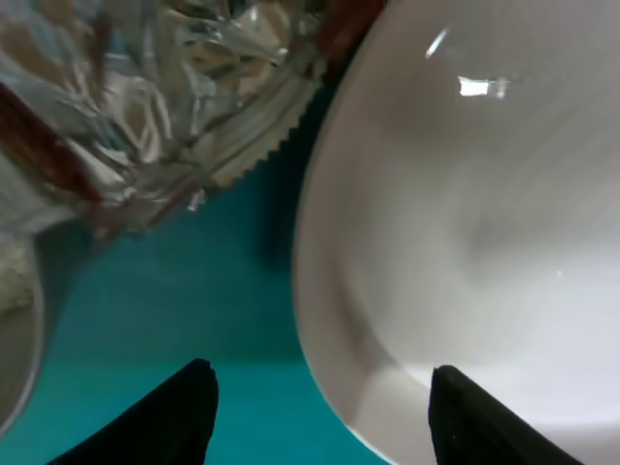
> Estimate the camera's range to pixel column 318, row 128. Answer in a sentence.
The distance from the camera to pixel column 318, row 128 is 9.3 centimetres.
> Can you tell me which is farther away, pixel column 416, row 335 or pixel column 230, row 61? Answer in a sentence.
Between pixel column 416, row 335 and pixel column 230, row 61, the object deeper in the scene is pixel column 416, row 335.
> What's the z-distance of pixel column 162, row 289 from the camera? Answer in a sentence.
Pixel column 162, row 289 has a depth from the camera of 11.9 centimetres.
> What distance separates pixel column 195, row 293 from the camera? Answer in a sentence.
Judging by eye, pixel column 195, row 293 is 12.0 centimetres from the camera.
> Find the real distance, not the image one, between pixel column 318, row 128 and pixel column 162, row 289. Answer in a sentence.
Pixel column 162, row 289 lies at a distance from pixel column 318, row 128 of about 6.4 centimetres.
